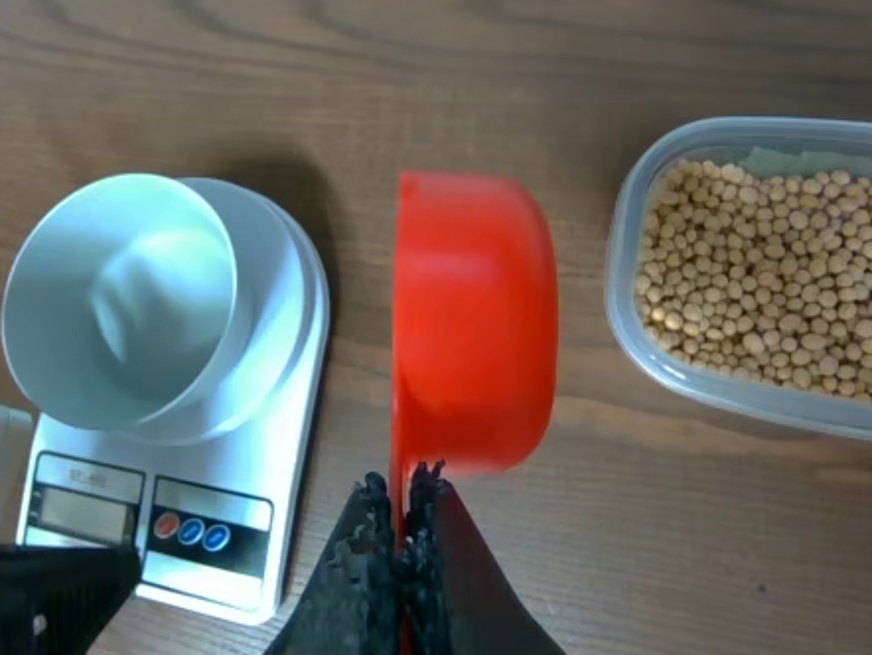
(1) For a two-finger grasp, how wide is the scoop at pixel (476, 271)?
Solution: ~2.6 cm
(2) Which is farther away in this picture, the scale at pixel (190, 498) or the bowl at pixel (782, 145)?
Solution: the scale
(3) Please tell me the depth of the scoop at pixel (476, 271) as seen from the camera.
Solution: ~10.4 cm
